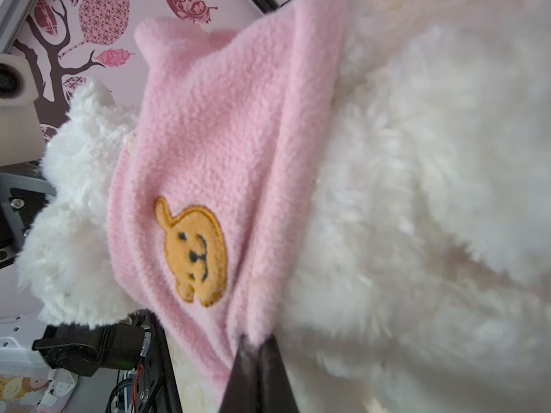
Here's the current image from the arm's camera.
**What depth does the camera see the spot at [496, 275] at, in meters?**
Close to 0.066 m.

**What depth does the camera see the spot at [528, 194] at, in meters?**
Close to 0.056 m.

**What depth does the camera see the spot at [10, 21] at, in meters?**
Close to 0.450 m.

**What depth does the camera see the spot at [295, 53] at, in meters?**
Close to 0.068 m.

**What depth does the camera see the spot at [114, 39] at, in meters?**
Close to 0.559 m.

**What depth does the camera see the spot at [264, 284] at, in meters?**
Close to 0.083 m.

